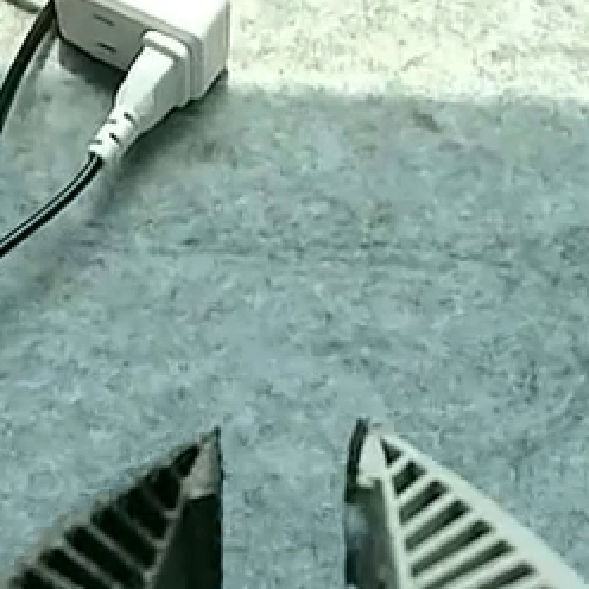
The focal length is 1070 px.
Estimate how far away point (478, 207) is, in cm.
29.6
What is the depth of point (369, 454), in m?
0.118
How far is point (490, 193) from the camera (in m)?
0.299
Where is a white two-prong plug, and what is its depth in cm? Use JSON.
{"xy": [141, 15], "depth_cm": 28.3}
